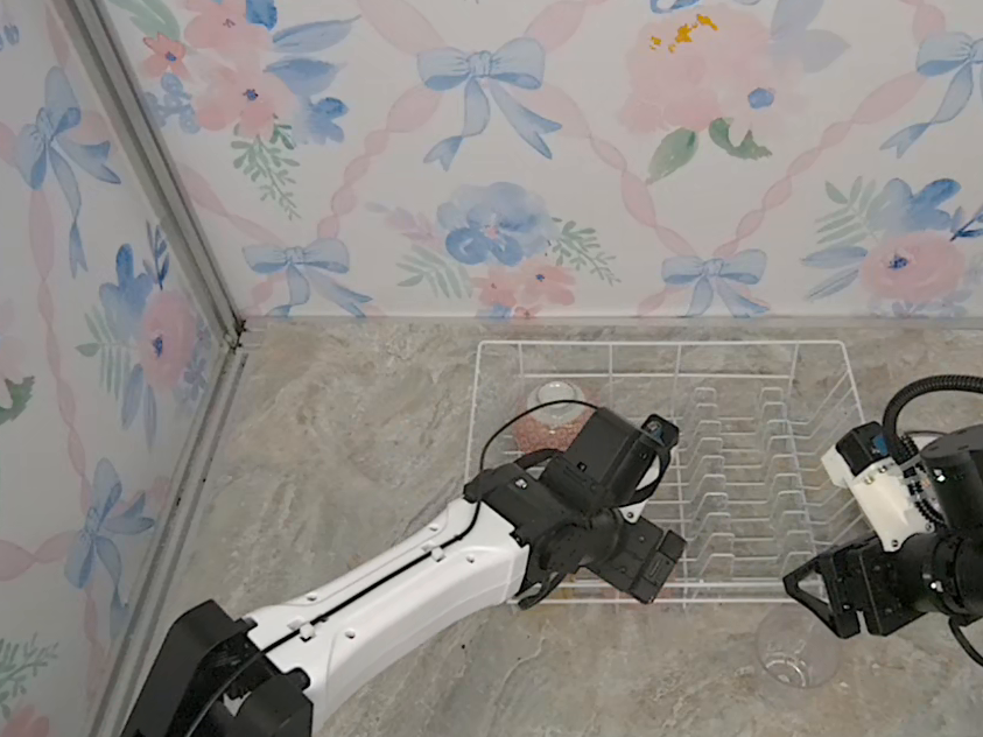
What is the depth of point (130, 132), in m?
0.989
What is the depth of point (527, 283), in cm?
121.4
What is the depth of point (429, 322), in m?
1.236
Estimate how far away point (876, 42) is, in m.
0.957
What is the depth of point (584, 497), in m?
0.645
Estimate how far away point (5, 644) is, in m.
0.797
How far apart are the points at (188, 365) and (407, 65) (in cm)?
51.4
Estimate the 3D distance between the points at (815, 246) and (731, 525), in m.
0.411
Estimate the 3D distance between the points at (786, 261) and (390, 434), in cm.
57.8
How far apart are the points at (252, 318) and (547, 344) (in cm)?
43.2
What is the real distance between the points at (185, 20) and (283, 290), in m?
0.387
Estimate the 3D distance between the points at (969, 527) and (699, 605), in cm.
44.1
